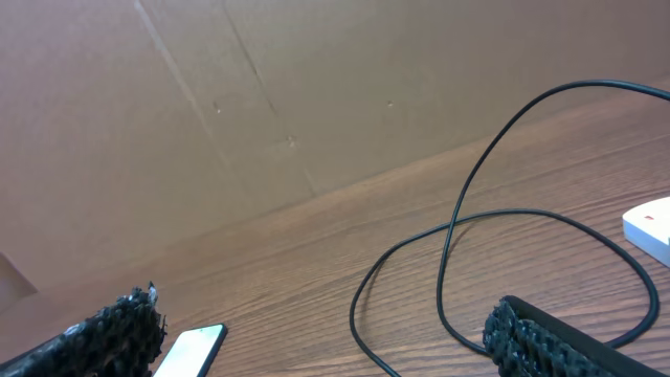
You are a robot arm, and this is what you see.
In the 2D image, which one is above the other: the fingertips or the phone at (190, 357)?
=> the fingertips
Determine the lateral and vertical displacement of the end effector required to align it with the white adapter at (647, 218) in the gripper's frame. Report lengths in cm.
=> right: 25.8 centimeters, then down: 6.7 centimeters
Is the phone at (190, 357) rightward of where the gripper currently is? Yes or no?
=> no
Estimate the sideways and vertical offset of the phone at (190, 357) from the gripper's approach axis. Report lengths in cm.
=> left: 16.8 centimeters, then down: 27.6 centimeters
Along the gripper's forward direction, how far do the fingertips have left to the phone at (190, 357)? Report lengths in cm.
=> approximately 20.4 centimeters
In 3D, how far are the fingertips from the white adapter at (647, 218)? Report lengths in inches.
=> approximately 12.5 inches
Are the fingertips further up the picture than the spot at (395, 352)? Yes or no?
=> yes
